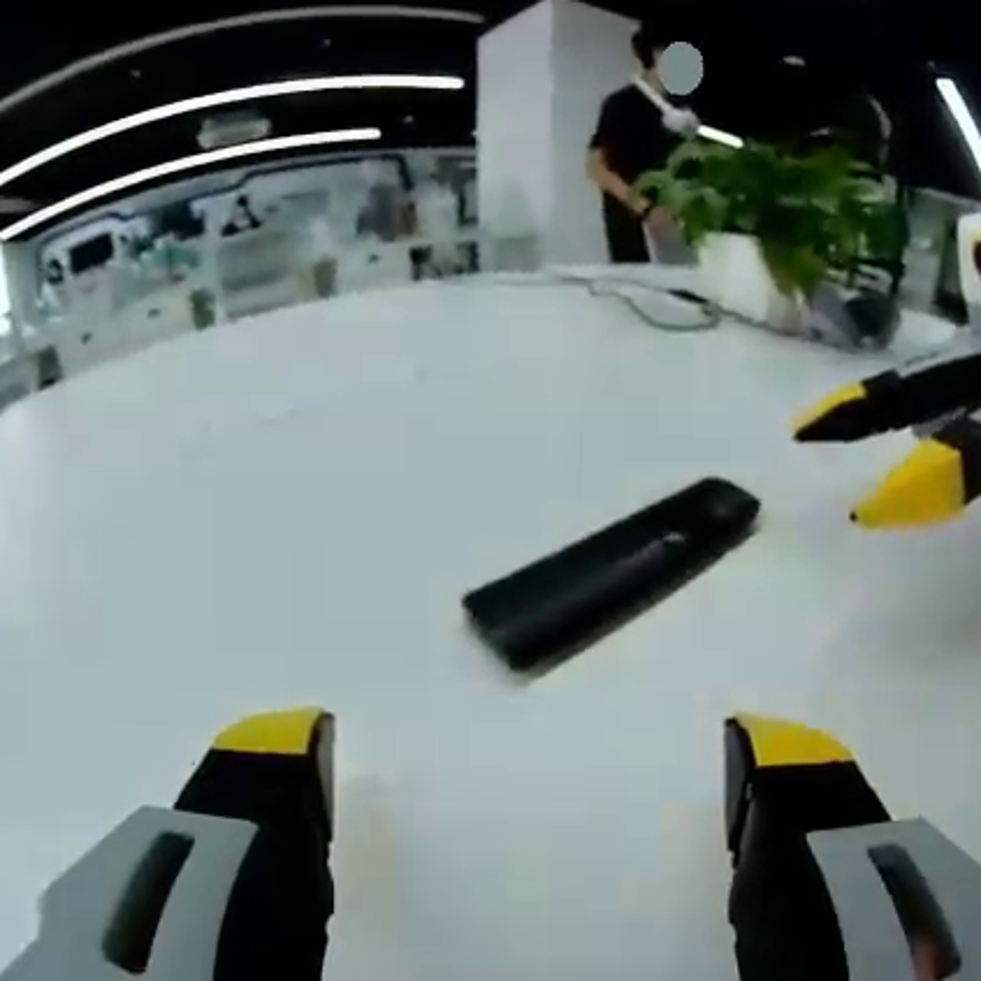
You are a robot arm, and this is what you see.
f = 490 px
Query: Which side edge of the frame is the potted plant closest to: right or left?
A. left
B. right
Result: B
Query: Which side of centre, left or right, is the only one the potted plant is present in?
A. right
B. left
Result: A
